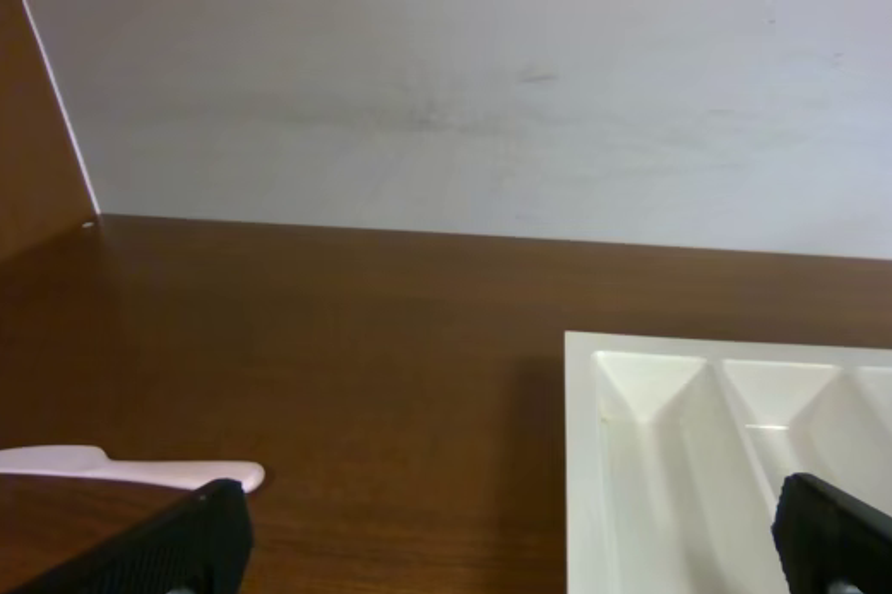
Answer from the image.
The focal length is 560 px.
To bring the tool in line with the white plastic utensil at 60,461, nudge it left.
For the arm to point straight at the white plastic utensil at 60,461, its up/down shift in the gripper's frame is 148 mm down.
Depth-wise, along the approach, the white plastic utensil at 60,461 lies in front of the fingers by 177 mm.
